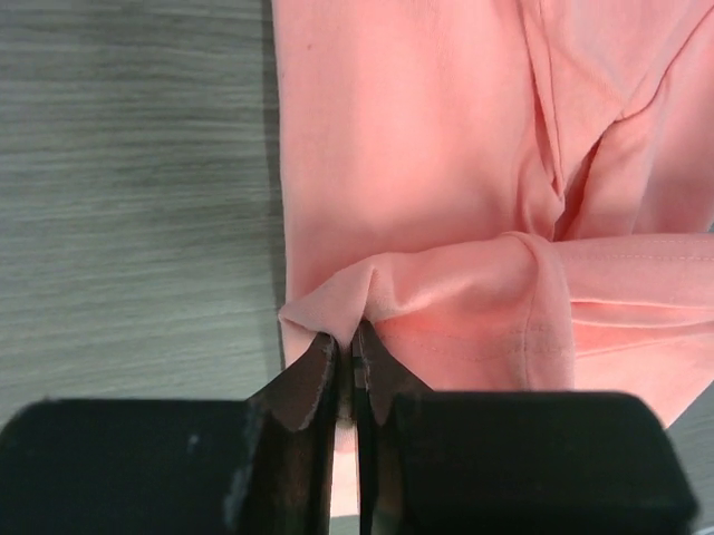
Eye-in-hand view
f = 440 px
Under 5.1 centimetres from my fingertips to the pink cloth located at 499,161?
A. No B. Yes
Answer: A. No
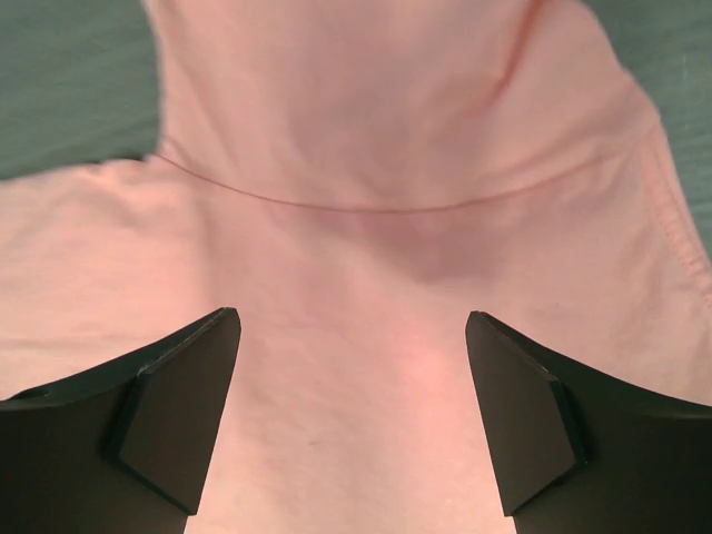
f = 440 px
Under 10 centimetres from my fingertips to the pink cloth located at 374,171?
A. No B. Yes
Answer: B. Yes
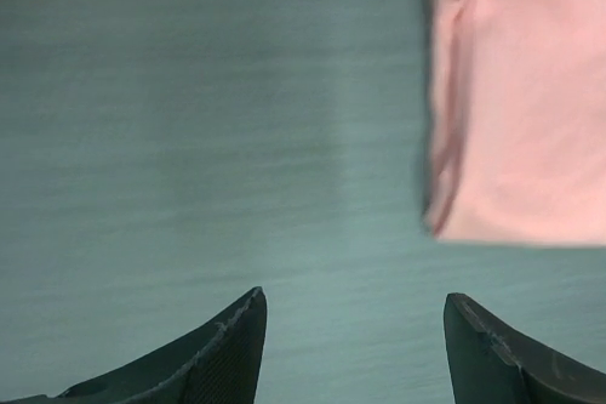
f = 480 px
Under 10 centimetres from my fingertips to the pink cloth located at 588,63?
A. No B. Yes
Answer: A. No
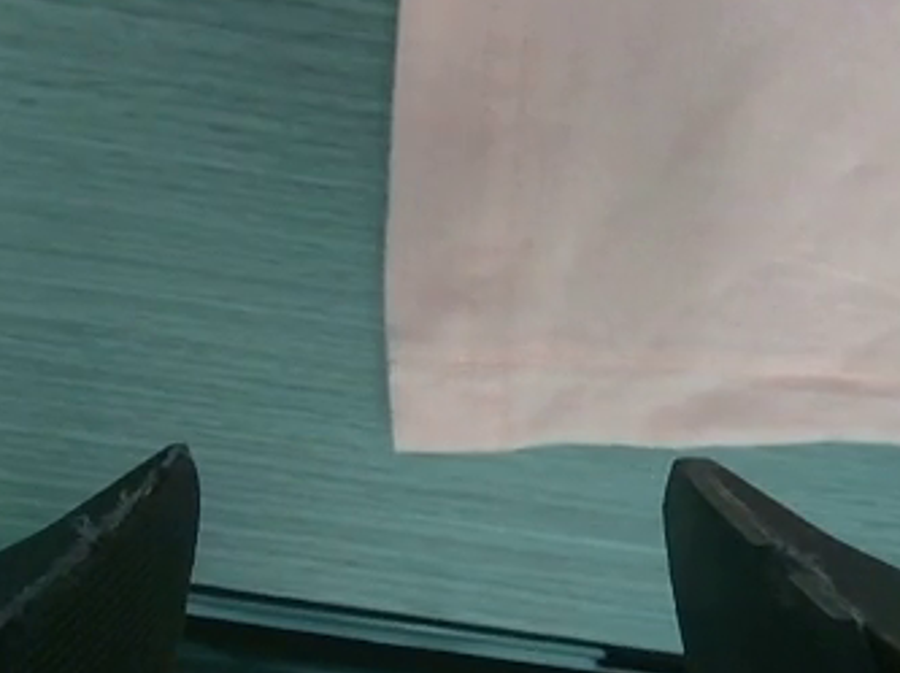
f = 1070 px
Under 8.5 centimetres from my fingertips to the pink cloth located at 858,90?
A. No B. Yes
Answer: A. No
